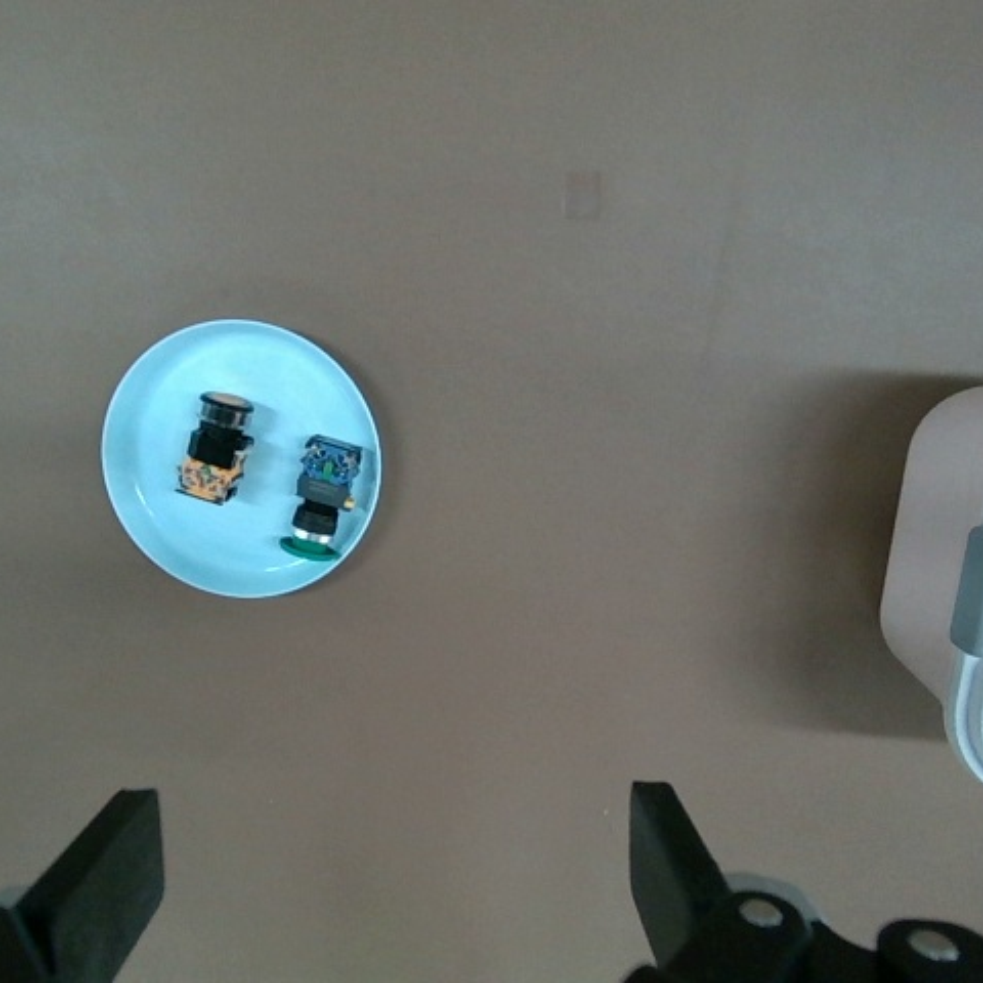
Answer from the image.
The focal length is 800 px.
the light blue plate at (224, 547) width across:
18.3 cm
